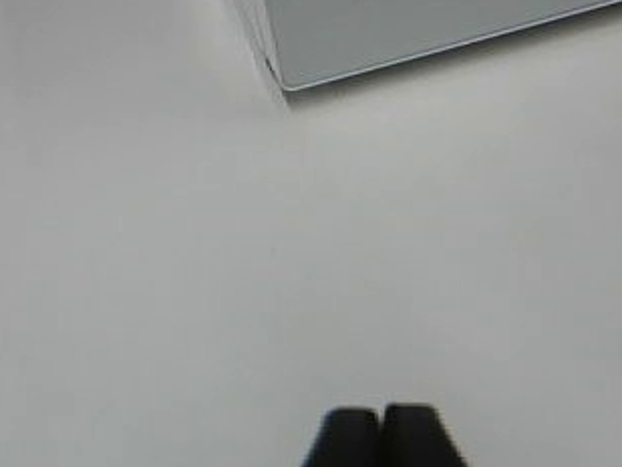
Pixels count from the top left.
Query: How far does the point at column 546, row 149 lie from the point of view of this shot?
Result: 19.0in
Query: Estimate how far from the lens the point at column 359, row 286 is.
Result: 17.5in
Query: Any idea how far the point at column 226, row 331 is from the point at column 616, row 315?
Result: 6.6in
